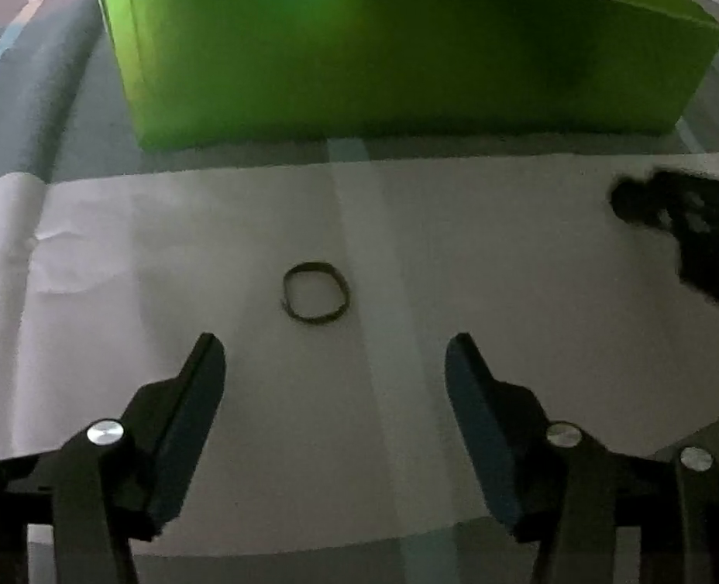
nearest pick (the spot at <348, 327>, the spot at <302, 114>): The spot at <348, 327>
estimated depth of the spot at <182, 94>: 0.15 meters
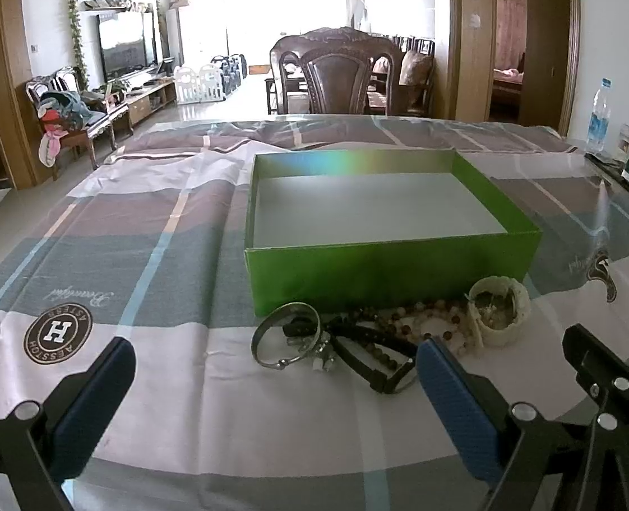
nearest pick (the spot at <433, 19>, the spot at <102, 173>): The spot at <102, 173>
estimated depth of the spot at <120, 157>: 0.62 meters
